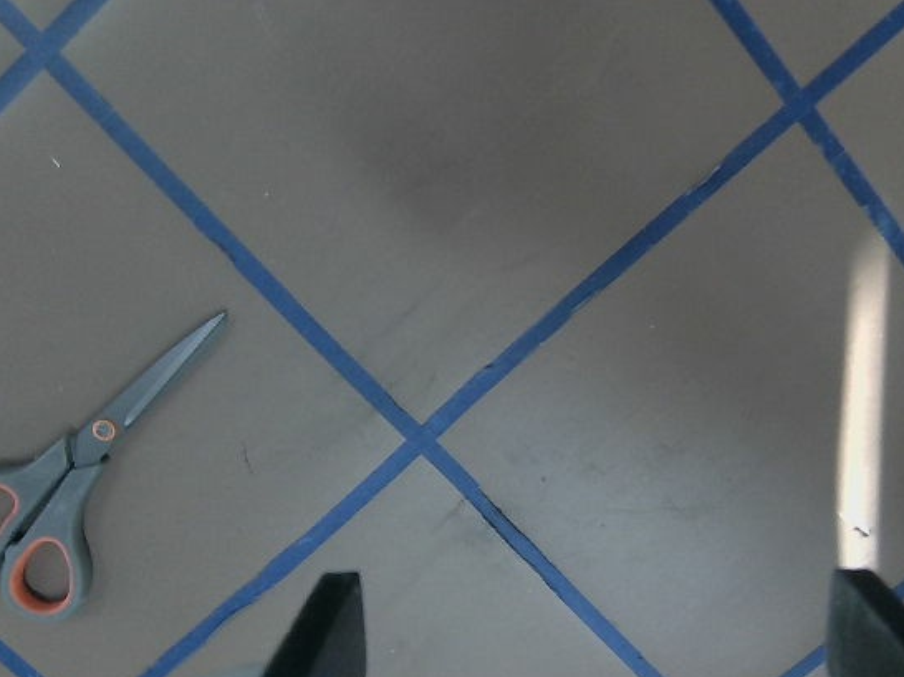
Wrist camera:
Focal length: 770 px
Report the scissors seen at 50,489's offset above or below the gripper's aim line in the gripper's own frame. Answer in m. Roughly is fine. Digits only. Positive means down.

0.05

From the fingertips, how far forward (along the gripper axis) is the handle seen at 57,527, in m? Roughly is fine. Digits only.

0.20

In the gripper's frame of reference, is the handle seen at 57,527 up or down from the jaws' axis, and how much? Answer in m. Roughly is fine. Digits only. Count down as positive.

0.07

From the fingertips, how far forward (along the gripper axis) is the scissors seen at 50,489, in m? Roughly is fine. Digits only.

0.20

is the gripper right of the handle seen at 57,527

Yes

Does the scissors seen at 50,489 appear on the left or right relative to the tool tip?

left

